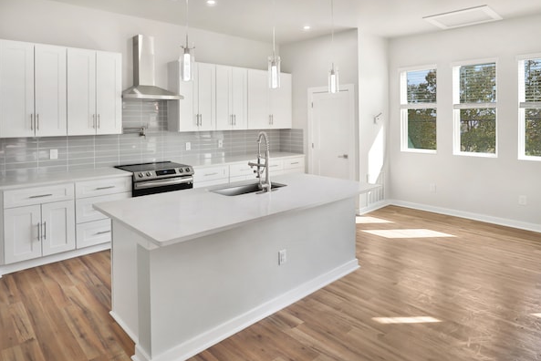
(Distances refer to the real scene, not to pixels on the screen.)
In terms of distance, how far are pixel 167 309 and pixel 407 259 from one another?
2737mm

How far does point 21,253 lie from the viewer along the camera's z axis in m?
3.70

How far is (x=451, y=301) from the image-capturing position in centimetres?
319

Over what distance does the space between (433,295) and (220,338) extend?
5.96 feet

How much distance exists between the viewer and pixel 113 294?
9.38 ft

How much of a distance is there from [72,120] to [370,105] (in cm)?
416

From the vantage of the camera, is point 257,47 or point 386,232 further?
point 257,47

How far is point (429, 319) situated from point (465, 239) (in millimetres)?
2343

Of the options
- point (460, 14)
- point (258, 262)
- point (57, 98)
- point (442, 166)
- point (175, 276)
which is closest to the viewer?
point (175, 276)

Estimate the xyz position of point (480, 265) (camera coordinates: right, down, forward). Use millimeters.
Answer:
(2094, 852, 3986)

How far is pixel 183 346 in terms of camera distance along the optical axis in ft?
7.99

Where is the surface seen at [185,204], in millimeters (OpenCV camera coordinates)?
(-604, 172, 2786)

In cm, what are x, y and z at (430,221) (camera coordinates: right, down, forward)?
(227, 59, 565)

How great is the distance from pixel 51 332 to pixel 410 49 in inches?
235

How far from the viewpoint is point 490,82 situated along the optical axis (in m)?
5.49

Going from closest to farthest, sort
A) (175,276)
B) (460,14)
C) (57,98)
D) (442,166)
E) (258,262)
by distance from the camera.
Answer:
(175,276)
(258,262)
(57,98)
(460,14)
(442,166)

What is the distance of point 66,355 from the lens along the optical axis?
2397mm

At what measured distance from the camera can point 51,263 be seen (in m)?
3.96

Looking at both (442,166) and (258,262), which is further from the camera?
(442,166)

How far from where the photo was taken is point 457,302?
3.17 m

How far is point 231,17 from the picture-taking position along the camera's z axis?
4973 mm

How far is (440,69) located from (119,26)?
4.53 meters

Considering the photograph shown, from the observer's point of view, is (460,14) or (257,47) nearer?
(460,14)
